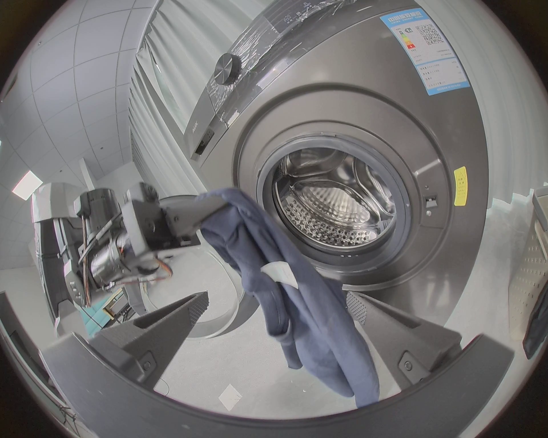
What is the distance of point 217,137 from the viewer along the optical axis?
0.981ft

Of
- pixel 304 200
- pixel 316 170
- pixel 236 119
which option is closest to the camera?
pixel 236 119

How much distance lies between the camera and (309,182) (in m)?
0.580

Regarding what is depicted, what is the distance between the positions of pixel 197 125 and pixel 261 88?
21.6 centimetres

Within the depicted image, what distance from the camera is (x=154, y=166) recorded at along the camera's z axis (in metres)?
2.008

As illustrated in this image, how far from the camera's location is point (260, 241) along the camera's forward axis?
0.143 metres

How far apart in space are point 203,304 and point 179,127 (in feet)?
5.491

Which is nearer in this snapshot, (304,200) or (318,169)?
(318,169)

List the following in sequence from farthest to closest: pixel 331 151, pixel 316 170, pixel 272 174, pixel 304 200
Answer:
pixel 304 200 → pixel 316 170 → pixel 331 151 → pixel 272 174

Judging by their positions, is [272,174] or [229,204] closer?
[229,204]

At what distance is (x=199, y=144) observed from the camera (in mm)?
339

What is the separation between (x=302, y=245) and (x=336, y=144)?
29.7 centimetres

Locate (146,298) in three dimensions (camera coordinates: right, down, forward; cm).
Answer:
(-35.7, 22.3, 29.9)

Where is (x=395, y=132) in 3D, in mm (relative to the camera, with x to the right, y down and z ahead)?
(151, -109, 136)

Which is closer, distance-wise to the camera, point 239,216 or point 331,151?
point 239,216

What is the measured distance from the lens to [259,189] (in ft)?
1.089

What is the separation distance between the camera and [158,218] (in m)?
0.135

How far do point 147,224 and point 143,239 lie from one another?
0.057 feet

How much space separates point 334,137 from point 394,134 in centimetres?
8.1

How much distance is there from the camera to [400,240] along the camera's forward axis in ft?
0.677

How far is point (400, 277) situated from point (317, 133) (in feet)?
1.087

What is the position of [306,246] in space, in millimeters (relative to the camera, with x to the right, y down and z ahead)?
(95, 80, 426)

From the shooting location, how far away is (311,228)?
502mm
